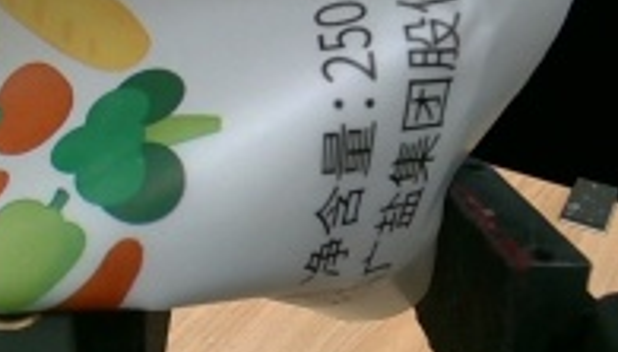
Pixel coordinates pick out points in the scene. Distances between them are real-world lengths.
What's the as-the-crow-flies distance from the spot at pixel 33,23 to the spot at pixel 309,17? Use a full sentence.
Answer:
The vector from the spot at pixel 33,23 to the spot at pixel 309,17 has a length of 28 millimetres.
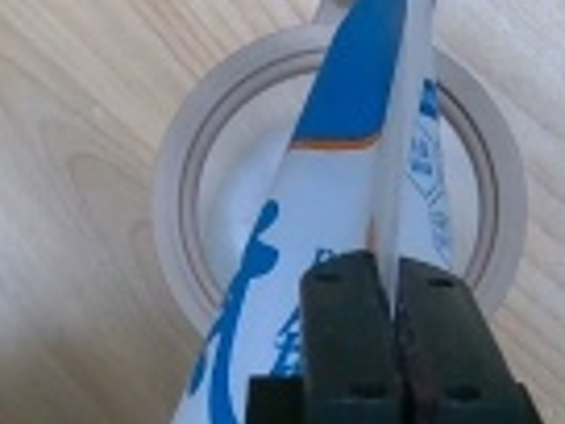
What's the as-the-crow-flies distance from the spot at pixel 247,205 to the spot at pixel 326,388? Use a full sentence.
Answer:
The vector from the spot at pixel 247,205 to the spot at pixel 326,388 has a length of 119 millimetres.
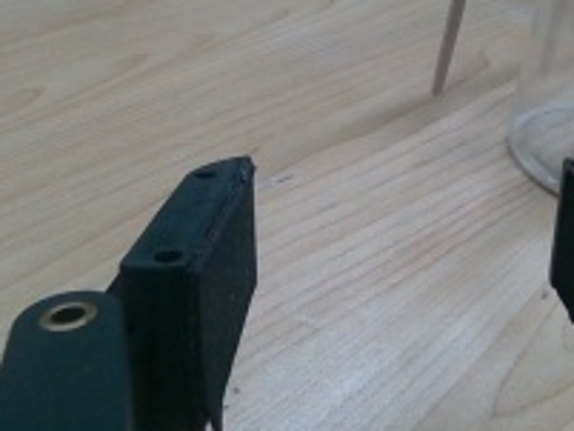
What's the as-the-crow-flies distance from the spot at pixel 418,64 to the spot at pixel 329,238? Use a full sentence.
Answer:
The vector from the spot at pixel 418,64 to the spot at pixel 329,238 has a length of 126 millimetres.
